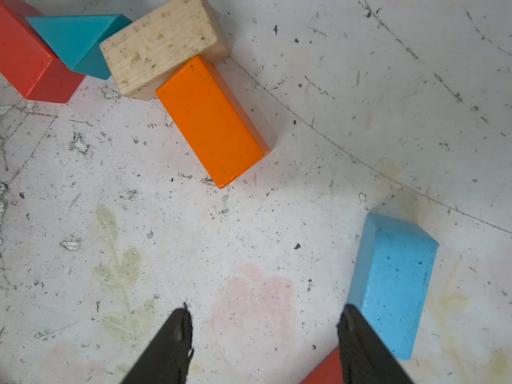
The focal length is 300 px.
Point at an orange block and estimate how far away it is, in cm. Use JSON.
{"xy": [200, 104], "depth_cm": 15.5}
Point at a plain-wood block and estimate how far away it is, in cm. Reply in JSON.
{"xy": [176, 34], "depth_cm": 15.5}
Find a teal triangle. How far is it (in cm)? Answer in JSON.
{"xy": [74, 36], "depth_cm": 16.2}
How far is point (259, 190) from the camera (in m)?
0.184
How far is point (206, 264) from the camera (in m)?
0.191
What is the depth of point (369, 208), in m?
0.176
